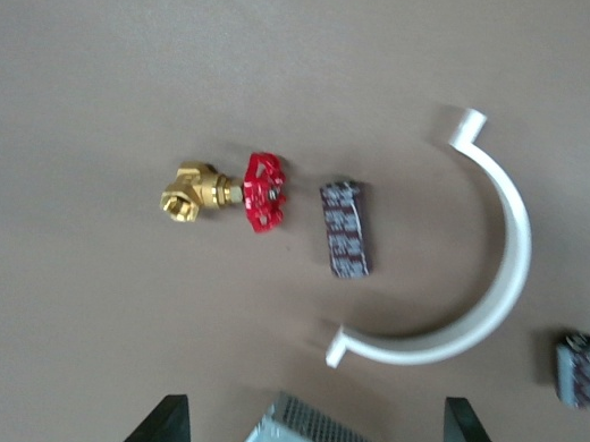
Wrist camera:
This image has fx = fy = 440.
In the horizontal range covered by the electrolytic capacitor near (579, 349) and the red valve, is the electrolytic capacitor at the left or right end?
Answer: right
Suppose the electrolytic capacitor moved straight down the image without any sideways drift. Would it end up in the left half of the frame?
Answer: no
